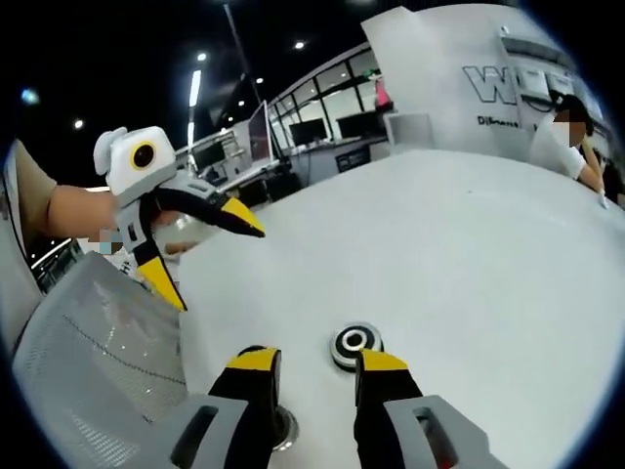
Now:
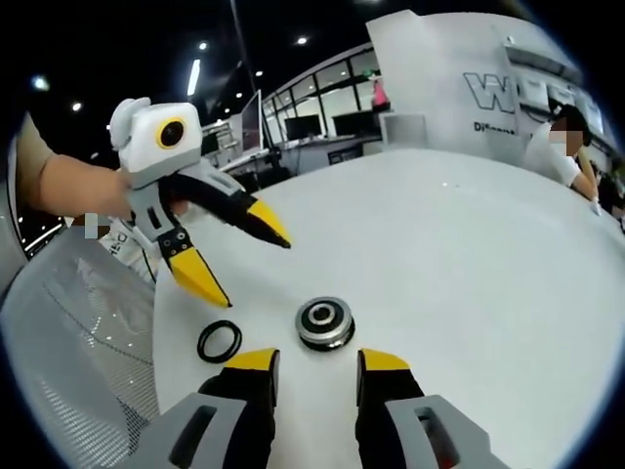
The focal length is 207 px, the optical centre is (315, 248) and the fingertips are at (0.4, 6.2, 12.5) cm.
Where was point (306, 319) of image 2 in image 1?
[339, 344]
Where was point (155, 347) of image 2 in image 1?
[185, 366]
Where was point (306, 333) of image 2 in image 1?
[339, 357]
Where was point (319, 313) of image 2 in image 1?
[352, 339]
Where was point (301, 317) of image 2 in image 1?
[335, 341]
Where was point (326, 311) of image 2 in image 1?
[358, 336]
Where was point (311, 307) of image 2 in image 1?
[344, 332]
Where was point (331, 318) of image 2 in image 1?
[362, 342]
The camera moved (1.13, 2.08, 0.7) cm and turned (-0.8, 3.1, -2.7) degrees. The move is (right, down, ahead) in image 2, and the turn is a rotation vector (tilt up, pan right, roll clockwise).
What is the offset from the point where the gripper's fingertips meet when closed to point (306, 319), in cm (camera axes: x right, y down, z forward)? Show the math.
In image 1: (339, 344)
Lens distortion: too large to triangulate
Estimated depth ~ 14.5 cm
Right of the camera ~ -0.7 cm
Down from the camera ~ 5.2 cm
Offset = (right, down, depth) - fingertips = (-0.7, 5.2, 14.5) - (0.4, 6.2, 12.5) = (-1.1, -1.0, 2.0) cm
Between the fingers? no
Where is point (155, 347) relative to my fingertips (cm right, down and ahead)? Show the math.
In image 1: (185, 366)
Lens distortion: too large to triangulate
Estimated depth ~ 15.4 cm
Right of the camera ~ -17.2 cm
Down from the camera ~ 10.7 cm
Offset = (right, down, depth) - fingertips = (-17.2, 10.7, 15.4) - (0.4, 6.2, 12.5) = (-17.6, 4.5, 2.9) cm
Between the fingers? no
